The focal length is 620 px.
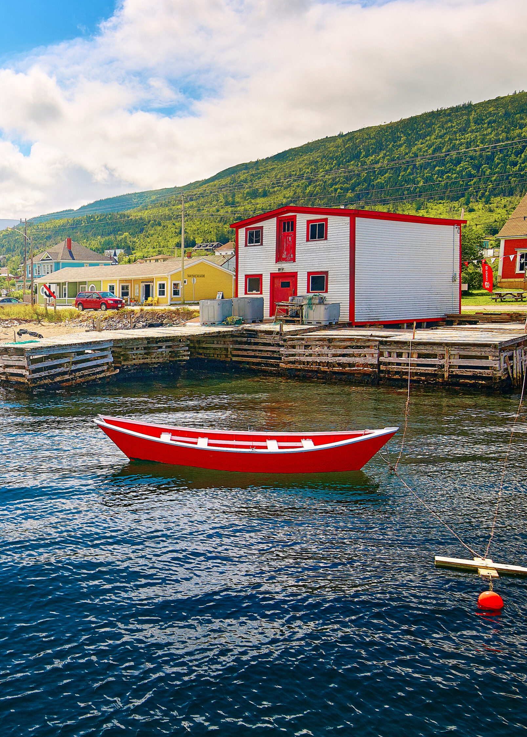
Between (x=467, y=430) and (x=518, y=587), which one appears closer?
(x=518, y=587)

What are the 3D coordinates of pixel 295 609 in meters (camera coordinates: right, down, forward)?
(0.44, 3.26, 8.37)

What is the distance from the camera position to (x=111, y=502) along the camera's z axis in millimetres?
12795

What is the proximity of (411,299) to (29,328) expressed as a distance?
102ft

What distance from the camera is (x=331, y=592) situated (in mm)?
8885

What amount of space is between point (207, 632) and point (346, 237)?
31172mm

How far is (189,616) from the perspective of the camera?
812 centimetres

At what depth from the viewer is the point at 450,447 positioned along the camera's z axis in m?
17.0

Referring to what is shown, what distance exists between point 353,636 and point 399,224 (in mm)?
34375

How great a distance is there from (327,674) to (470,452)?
10.7 metres

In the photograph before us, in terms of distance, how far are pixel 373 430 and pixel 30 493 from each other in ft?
29.1

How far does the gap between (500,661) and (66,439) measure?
13.8 meters

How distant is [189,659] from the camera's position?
23.6 ft

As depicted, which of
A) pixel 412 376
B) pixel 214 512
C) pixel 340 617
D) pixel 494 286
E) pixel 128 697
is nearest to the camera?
pixel 128 697

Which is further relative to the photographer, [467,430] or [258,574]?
[467,430]

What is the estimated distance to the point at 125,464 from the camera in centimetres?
1561

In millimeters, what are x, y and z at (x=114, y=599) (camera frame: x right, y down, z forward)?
(-2070, 3220, 8607)

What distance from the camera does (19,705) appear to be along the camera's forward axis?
6397 millimetres

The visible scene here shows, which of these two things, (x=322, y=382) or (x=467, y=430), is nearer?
(x=467, y=430)

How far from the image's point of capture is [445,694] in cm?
666

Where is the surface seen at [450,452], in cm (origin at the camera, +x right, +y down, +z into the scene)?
(496, 222, 1657)

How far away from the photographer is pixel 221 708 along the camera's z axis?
640cm

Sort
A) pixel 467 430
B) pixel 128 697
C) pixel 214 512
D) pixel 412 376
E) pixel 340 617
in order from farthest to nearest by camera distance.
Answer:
pixel 412 376
pixel 467 430
pixel 214 512
pixel 340 617
pixel 128 697
